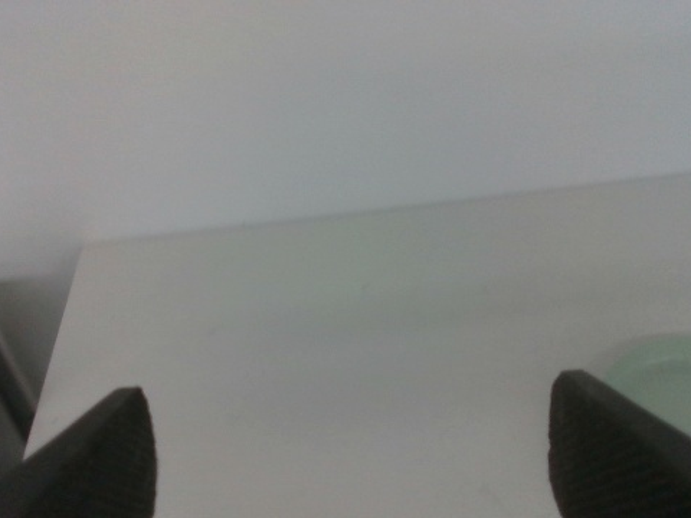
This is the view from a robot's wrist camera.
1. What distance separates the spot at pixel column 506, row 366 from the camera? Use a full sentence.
The spot at pixel column 506, row 366 has a depth from the camera of 530 millimetres.
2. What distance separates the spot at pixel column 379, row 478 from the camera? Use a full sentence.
The spot at pixel column 379, row 478 has a depth from the camera of 459 millimetres.
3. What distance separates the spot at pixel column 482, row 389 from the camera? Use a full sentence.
The spot at pixel column 482, row 389 has a depth from the camera of 514 millimetres.
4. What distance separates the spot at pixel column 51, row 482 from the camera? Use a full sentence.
The spot at pixel column 51, row 482 has a depth from the camera of 84 millimetres.
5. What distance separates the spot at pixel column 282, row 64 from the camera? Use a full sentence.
The spot at pixel column 282, row 64 has a depth from the camera of 589 millimetres.
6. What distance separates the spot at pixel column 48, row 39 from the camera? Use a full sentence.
The spot at pixel column 48, row 39 has a depth from the camera of 555 millimetres.
